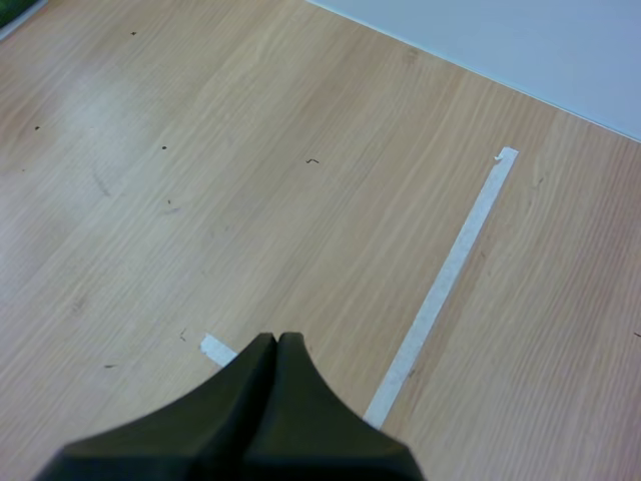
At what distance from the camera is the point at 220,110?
0.318 metres

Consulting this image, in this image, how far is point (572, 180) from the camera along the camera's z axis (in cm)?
29.2

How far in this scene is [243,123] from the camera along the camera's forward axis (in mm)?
313

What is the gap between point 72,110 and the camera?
319 mm

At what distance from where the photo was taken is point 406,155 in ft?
0.988

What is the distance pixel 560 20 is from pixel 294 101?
25.4 cm

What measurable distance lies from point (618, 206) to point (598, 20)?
0.617 ft

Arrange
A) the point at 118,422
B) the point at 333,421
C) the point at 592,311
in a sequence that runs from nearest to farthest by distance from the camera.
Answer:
the point at 333,421
the point at 118,422
the point at 592,311

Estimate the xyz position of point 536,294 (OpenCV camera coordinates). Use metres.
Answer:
(0.144, 0.034, 0.261)

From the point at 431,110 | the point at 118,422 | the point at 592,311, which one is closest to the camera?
the point at 118,422

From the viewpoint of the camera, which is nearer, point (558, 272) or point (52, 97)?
point (558, 272)

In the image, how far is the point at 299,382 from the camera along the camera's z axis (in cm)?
8.4

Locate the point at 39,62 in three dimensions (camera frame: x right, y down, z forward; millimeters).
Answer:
(-251, -159, 338)

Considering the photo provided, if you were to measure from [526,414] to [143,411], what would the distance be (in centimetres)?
23.5

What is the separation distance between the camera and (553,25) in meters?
0.346

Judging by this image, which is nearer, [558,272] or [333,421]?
[333,421]

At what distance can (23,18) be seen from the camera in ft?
1.169

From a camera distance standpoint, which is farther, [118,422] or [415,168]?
[415,168]

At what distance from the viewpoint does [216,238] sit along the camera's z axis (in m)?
0.277

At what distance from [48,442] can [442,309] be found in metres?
0.257

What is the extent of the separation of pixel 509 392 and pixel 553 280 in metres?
0.084

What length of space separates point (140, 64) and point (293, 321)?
263 millimetres

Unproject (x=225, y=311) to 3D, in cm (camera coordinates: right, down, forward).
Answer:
(-6.6, 4.5, 25.9)
